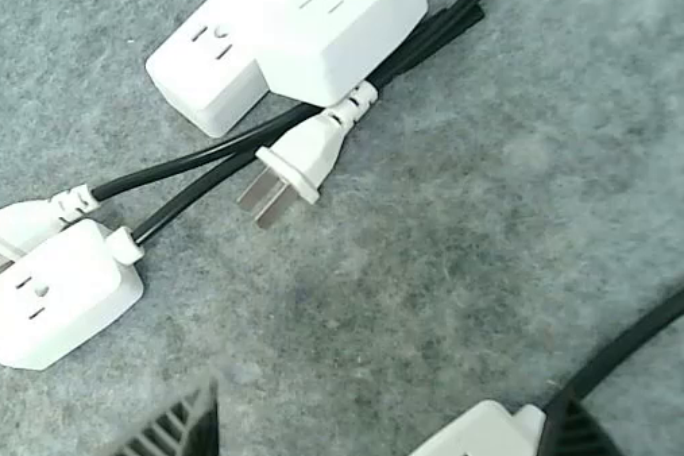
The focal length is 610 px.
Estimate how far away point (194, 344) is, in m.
0.189
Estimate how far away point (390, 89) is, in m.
0.188
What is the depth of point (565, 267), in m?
0.162
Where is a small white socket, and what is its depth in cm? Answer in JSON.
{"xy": [60, 294], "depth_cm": 18.7}
